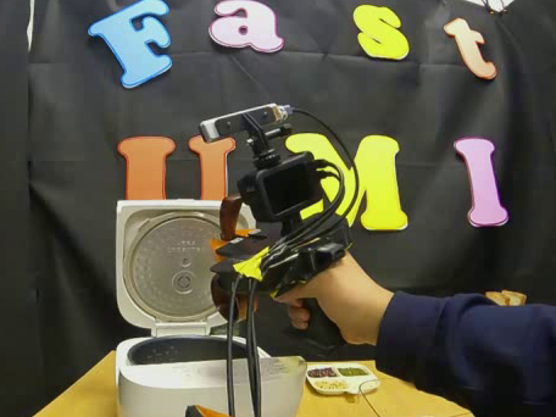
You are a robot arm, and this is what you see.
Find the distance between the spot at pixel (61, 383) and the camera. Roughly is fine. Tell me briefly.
82 centimetres.

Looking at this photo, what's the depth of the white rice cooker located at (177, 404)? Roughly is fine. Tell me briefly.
The white rice cooker located at (177, 404) sits about 32 centimetres away.

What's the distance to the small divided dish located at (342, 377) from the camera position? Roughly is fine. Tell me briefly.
It's 71 centimetres away.

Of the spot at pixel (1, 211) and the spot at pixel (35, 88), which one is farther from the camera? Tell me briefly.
The spot at pixel (35, 88) is the more distant one.

